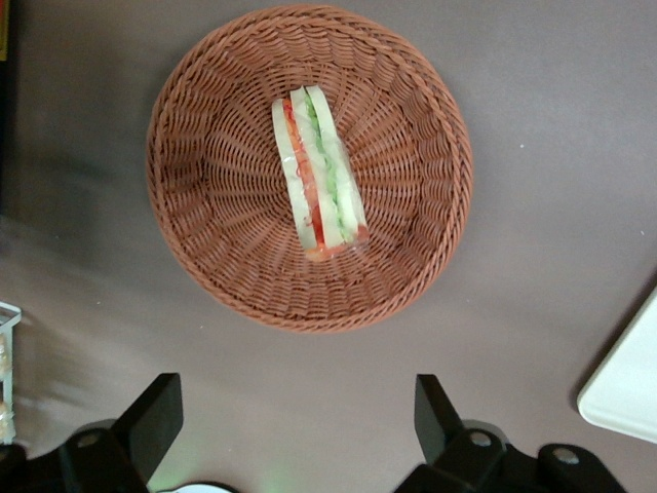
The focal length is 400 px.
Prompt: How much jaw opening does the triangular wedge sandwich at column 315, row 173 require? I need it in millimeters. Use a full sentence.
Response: Edge to edge, the triangular wedge sandwich at column 315, row 173 spans 51 millimeters.

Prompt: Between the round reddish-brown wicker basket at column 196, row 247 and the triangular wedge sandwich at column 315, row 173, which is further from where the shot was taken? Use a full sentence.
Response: Out of the triangular wedge sandwich at column 315, row 173 and the round reddish-brown wicker basket at column 196, row 247, the one further from the camera is the round reddish-brown wicker basket.

